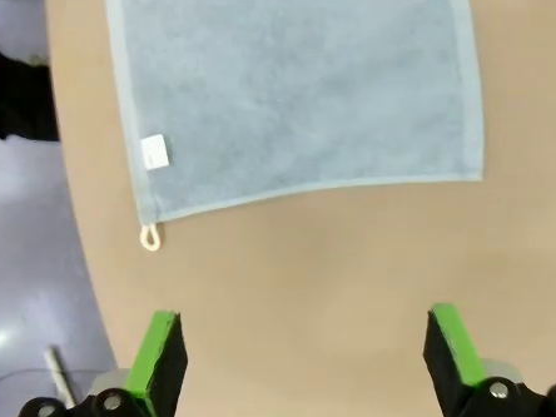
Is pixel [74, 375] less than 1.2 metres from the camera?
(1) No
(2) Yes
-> 1
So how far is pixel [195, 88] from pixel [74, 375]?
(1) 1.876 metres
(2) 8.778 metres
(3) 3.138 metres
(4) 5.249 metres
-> 1
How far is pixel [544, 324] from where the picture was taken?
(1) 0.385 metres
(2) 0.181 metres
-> 1
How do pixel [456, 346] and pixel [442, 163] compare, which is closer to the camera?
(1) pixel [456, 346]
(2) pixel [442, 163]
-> 1
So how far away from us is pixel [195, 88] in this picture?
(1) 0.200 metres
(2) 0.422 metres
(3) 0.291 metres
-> 2
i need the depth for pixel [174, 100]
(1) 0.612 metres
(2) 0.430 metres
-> 2
